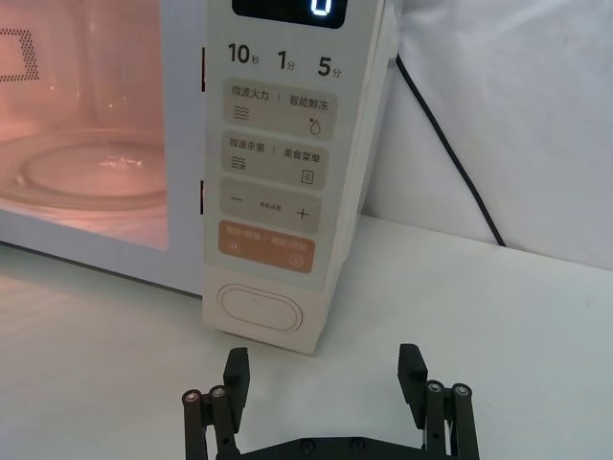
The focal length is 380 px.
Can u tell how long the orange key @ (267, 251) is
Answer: About 0.059 m, I think.
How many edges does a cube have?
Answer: A cube has 12 edges.
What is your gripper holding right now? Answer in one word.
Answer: Nothing
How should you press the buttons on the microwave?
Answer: Press with one closed fingertip, gently and straight on, so the microwave doesn't slide or get scratched.
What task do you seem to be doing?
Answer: Operating a microwave
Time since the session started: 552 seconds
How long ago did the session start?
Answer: The session started 552 seconds ago.
